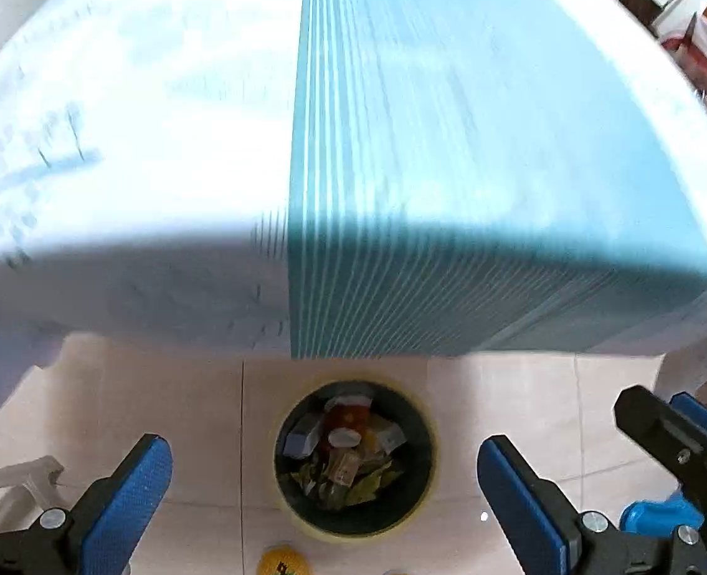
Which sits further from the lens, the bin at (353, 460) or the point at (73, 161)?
bin
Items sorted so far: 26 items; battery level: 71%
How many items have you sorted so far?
I have sorted 26 items so far.
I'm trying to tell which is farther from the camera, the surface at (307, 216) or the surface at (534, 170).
surface at (534, 170)
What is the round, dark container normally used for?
Holding rubbish
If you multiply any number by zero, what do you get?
Multiplying any number by zero gives zero.
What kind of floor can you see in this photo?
Pale, shiny floor tiles
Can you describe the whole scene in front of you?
A white and teal cloth with thin stripes covers a raised surface and hangs over its edge. Below it, on a pale tiled floor, stands a round dark bin with mixed litter inside. My gripper's black fingers with blue pads show at the lower left and right, and part of an orange-yellow object is at the bottom edge.
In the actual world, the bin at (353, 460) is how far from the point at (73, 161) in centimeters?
56.7
